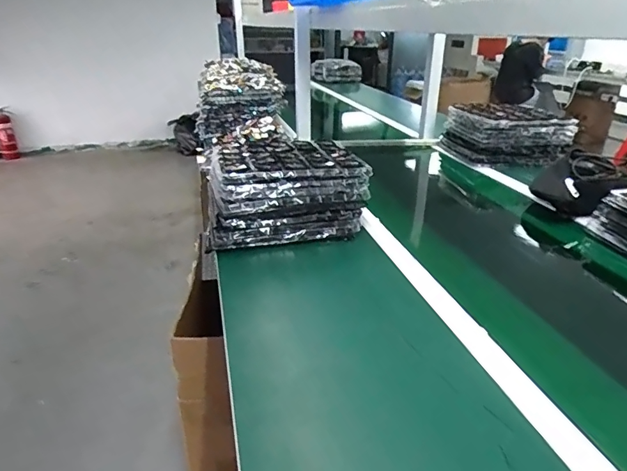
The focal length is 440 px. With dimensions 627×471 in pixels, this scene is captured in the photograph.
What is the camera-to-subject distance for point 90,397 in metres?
1.327

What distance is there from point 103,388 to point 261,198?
3.101 ft

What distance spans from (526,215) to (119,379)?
124.8 cm

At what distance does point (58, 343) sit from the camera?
4.721 ft

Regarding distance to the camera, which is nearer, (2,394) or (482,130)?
(482,130)

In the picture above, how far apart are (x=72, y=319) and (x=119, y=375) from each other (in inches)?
10.90

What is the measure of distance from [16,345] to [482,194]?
5.192 ft

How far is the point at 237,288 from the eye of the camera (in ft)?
2.300

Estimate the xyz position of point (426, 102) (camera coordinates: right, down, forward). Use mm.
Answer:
(372, -436, 1449)

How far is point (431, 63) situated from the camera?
4.676ft

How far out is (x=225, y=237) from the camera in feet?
2.583

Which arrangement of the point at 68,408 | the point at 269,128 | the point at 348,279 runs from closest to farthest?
the point at 348,279 → the point at 269,128 → the point at 68,408

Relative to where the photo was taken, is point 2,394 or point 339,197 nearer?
point 339,197

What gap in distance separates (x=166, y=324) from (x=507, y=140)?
1.186 meters

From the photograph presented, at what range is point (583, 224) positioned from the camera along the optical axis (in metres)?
0.876

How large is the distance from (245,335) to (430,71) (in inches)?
45.87

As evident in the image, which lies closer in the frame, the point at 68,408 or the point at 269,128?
the point at 269,128

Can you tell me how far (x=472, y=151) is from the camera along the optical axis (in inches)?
48.78

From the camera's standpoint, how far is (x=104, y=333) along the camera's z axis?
143.1 centimetres

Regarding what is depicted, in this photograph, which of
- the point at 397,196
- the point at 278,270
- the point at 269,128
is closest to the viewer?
the point at 278,270

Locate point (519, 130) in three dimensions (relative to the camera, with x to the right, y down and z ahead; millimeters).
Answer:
(563, -286, 1206)

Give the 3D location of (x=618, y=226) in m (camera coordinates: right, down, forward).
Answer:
(0.568, -0.016, 0.822)

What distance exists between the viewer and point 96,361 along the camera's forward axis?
1.382 metres
